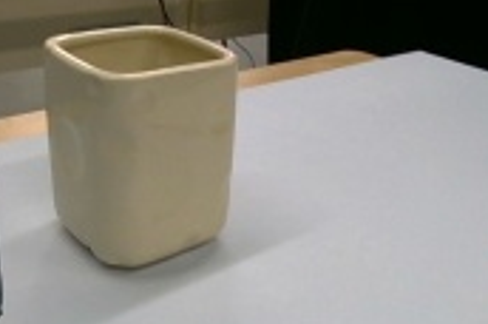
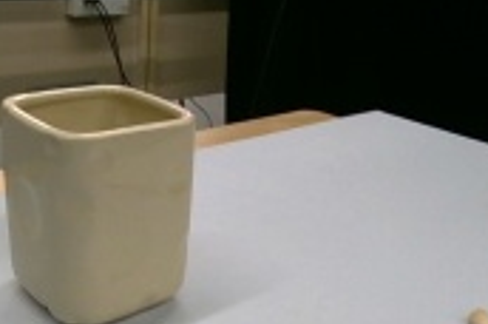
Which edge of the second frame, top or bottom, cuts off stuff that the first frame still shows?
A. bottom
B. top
A. bottom
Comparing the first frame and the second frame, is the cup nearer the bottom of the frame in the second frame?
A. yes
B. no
A. yes
